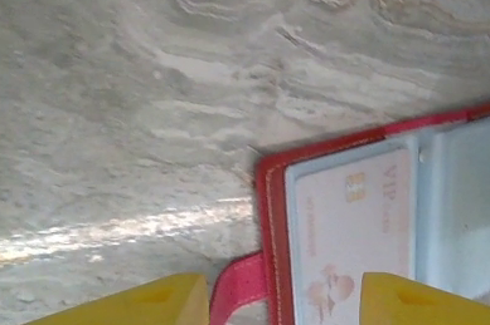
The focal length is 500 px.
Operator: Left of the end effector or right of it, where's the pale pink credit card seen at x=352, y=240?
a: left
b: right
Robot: b
